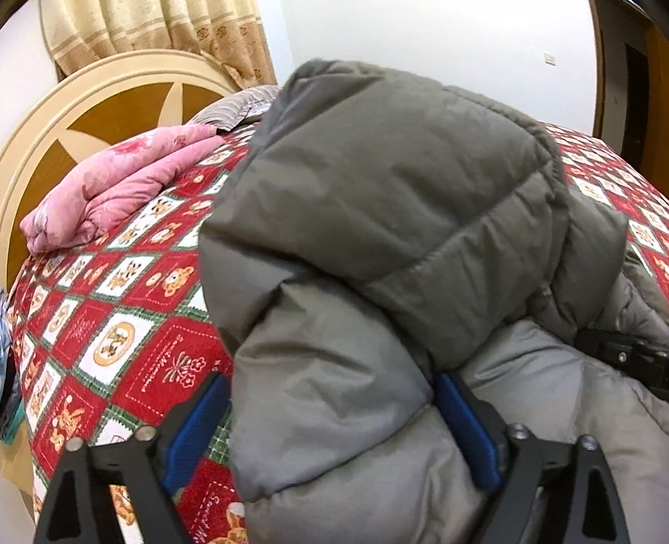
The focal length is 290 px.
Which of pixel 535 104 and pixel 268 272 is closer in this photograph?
pixel 268 272

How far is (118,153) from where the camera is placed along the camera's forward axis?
447 millimetres

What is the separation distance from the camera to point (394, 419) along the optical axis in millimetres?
72

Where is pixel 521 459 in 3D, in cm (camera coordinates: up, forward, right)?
(-4.5, 4.7, 4.7)

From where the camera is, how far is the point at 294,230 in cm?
9.4

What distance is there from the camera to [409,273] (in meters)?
0.09

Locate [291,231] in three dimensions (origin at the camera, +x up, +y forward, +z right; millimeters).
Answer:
(14, 94, -15)

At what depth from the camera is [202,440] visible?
75mm

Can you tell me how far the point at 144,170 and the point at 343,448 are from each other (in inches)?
26.25

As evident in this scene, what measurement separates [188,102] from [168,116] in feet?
0.49

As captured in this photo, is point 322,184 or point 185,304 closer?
point 322,184

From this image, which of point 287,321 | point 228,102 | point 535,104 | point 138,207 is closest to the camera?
point 287,321

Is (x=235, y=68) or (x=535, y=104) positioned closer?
(x=235, y=68)

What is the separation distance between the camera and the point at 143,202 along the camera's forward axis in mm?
480

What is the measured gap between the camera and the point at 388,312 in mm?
89

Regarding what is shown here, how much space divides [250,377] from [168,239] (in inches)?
13.60

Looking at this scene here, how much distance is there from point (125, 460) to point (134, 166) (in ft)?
2.13

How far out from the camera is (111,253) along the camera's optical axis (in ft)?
1.14

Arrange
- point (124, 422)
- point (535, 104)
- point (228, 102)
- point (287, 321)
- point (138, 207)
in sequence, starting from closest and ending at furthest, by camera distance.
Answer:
1. point (287, 321)
2. point (124, 422)
3. point (138, 207)
4. point (228, 102)
5. point (535, 104)

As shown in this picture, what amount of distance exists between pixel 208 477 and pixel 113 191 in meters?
0.57

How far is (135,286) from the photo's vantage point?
266 mm

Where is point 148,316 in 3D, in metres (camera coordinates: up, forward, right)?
(-0.038, 0.222, -0.175)

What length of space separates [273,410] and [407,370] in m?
0.04
